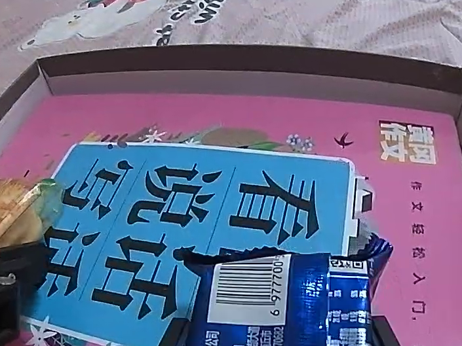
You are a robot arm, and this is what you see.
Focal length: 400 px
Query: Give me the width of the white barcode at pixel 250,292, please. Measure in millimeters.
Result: 20 millimeters
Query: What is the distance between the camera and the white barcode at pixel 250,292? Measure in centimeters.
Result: 10.6 centimeters
